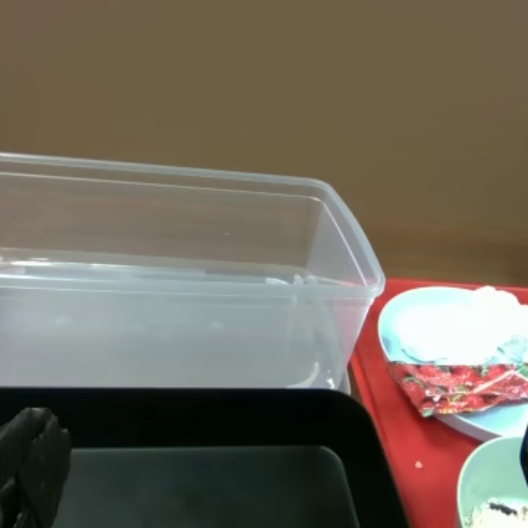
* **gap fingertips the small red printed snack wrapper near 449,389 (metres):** 0.271
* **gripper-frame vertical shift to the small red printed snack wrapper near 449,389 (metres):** down: 0.155
